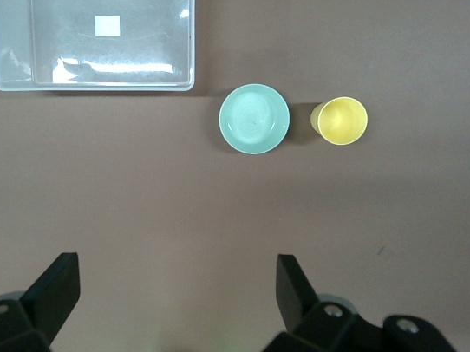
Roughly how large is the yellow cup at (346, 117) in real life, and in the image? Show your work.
Actual span: about 8.3 cm
Opposite edges: (318, 132), (364, 109)
Apparent span = sqrt((364 - 318)^2 + (132 - 109)^2) = 51 px
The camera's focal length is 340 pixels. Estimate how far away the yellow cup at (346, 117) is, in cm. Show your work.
Depth = focal length * actual span / apparent span = 340 * 8.3 / 51 = 55.3 cm
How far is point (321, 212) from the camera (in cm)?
63.6
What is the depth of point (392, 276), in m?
0.647
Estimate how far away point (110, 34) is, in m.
0.606
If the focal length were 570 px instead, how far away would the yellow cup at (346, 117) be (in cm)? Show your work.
Depth = focal length * actual span / apparent span = 570 * 8.3 / 51 = 92.8 cm
